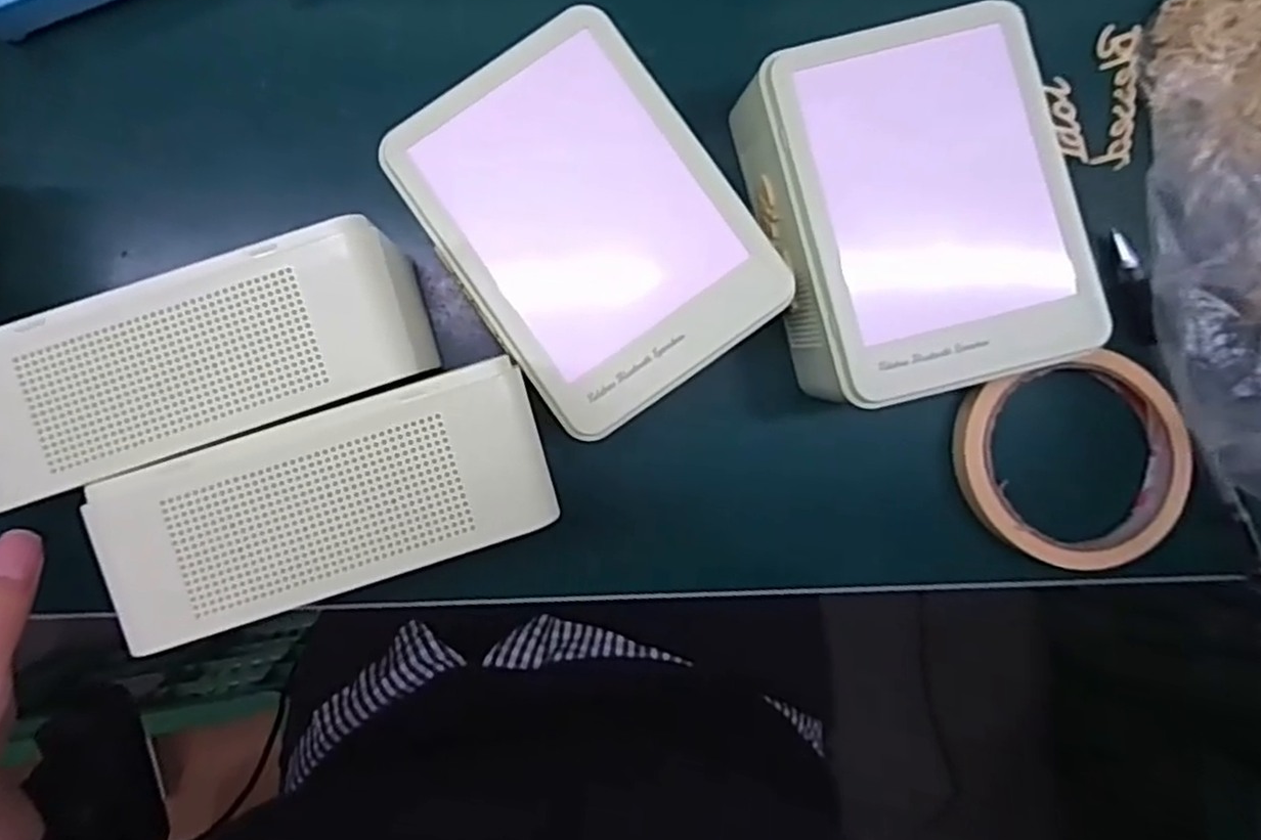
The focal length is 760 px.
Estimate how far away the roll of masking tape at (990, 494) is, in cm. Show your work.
Edges: (951, 460), (1194, 460)
Real size ≈ 10.3 cm
Size in pixels = 1194 - 951 = 243 px
Depth = focal length * real size / size in pixels = 760 * 10.3 / 243 = 32.2 cm
